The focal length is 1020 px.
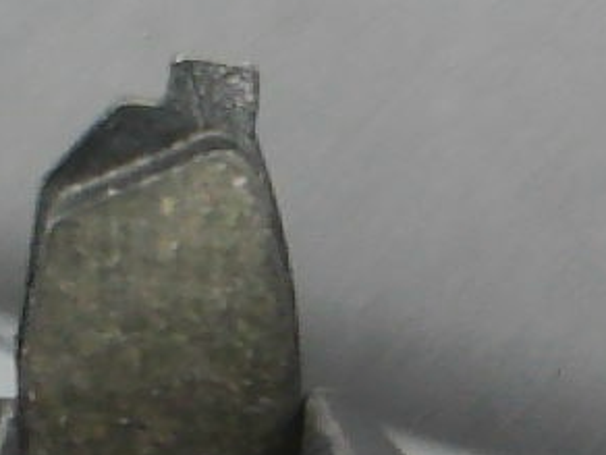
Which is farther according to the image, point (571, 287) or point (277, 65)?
point (277, 65)

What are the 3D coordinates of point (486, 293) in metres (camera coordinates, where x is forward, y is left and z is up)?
(0.393, -0.066, -0.024)

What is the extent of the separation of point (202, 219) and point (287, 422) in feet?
0.086

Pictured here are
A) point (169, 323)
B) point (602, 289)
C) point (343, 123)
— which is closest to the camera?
point (169, 323)

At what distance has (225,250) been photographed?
0.118 meters

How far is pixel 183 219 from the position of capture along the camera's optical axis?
0.382 feet

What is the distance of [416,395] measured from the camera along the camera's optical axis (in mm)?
387

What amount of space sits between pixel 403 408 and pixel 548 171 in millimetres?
109

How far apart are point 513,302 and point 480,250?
2.3 cm

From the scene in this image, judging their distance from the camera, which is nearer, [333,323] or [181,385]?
[181,385]

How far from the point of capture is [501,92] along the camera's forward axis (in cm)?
43.5

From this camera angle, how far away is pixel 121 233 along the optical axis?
0.115 metres

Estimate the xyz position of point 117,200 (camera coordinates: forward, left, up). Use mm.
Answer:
(115, 21, 3)

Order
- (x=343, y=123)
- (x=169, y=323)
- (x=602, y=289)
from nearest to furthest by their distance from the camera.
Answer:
(x=169, y=323), (x=602, y=289), (x=343, y=123)

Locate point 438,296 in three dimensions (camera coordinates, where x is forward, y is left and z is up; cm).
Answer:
(39.3, -5.0, -2.6)

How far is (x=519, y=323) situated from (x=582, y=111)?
96mm

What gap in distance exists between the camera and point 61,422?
116 millimetres

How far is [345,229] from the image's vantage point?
0.405m

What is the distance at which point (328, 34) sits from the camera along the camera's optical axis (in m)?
0.452

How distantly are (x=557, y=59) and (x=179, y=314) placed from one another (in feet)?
1.163

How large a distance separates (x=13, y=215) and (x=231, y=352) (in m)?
0.314

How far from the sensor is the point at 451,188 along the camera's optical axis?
0.413 meters
